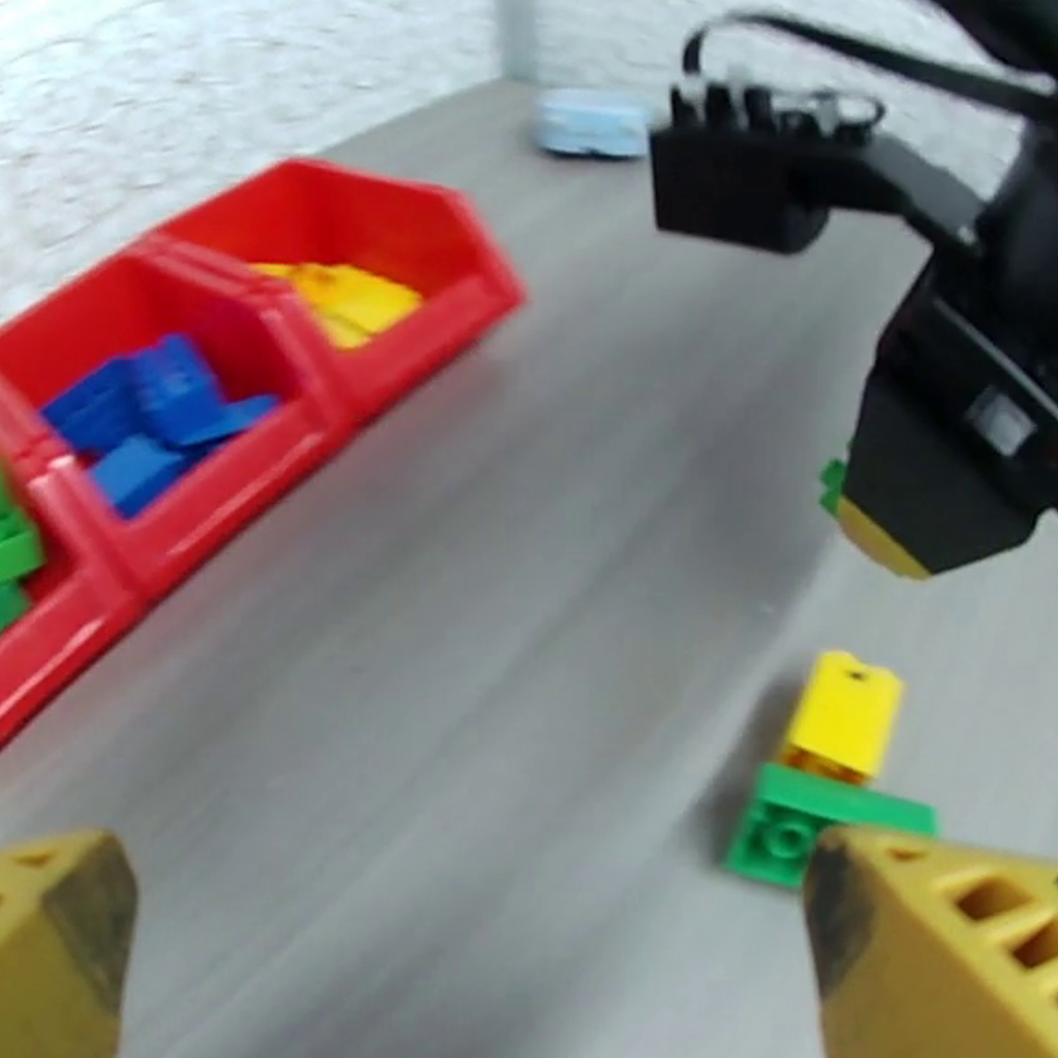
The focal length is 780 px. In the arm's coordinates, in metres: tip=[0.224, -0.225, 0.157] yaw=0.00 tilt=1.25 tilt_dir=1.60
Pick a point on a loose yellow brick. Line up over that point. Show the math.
Loose yellow brick: at (842, 711)
Where the gripper would land: (499, 1016)
Offset right in the image ≈ 0.115 m
Offset up in the image ≈ 0.079 m
Image right, in the arm's axes = (cos(yaw), sin(yaw)) = (cos(0.00), sin(0.00)) = (1.000, 0.000)
Image up, in the arm's axes = (-sin(yaw), cos(yaw)) = (0.000, 1.000)
Move = offset right · image right + offset up · image up = 0.115 · (1.000, 0.000) + 0.079 · (0.000, 1.000) = (0.115, 0.079) m
Goal = tip + move = (0.224, -0.225) + (0.115, 0.079) = (0.339, -0.146) m
Distance to move = √(0.115² + 0.079²) = 0.140 m
Lined up already (within 0.02 m)? 0.140 ≥ 0.02, so no
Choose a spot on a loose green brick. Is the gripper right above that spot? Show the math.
Loose green brick: at (828, 798)
Where the gripper would land: (499, 1016)
Offset right in the image ≈ 0.102 m
Offset up in the image ≈ 0.050 m
Image right, in the arm's axes = (cos(yaw), sin(yaw)) = (cos(0.00), sin(0.00)) = (1.000, 0.000)
Image up, in the arm's axes = (-sin(yaw), cos(yaw)) = (0.000, 1.000)
Move = offset right · image right + offset up · image up = 0.102 · (1.000, 0.000) + 0.050 · (0.000, 1.000) = (0.102, 0.050) m
Goal = tip + move = (0.224, -0.225) + (0.102, 0.050) = (0.326, -0.175) m
Distance to move = √(0.102² + 0.050²) = 0.114 m
Lined up (within 0.02 m)? 0.114 ≥ 0.02, so no
